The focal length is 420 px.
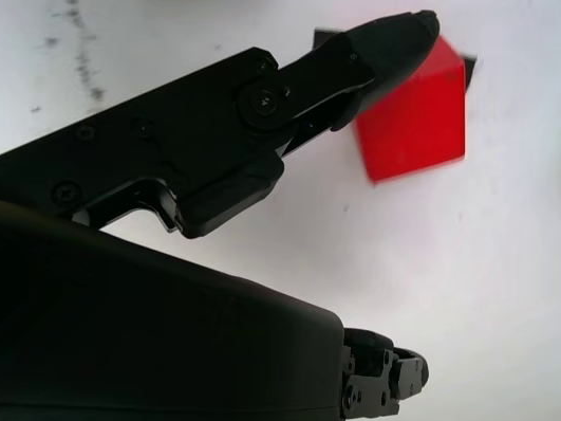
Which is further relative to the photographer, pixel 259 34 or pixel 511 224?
pixel 511 224

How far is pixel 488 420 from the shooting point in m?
0.552

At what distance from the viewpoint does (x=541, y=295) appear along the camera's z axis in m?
0.356

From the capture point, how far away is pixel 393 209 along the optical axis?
273 millimetres

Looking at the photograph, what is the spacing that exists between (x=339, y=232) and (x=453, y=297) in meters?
0.139

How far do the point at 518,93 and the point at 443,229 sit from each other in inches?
4.12

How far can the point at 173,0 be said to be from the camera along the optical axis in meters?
0.182

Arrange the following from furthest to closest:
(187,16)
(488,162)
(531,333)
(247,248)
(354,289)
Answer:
(531,333) > (354,289) > (247,248) > (488,162) > (187,16)

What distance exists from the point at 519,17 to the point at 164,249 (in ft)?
0.805

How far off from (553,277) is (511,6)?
0.816 ft

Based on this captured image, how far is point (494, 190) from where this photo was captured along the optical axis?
10.54 inches

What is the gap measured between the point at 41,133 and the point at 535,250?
0.344 meters

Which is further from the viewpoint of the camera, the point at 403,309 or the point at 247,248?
the point at 403,309

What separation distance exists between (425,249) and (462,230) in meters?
0.030

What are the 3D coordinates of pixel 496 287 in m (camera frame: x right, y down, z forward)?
(0.184, 0.065, 0.341)

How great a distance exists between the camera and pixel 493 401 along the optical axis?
0.508 meters

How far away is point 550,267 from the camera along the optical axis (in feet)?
1.078

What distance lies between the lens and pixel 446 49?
0.547 ft

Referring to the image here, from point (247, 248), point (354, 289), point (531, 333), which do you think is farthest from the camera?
point (531, 333)

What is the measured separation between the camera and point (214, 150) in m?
0.086

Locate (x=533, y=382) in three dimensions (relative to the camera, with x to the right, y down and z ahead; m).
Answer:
(0.305, 0.208, 0.477)

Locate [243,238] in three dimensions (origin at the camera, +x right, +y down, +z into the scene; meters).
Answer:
(-0.025, 0.019, 0.282)

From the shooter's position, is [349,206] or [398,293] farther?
[398,293]
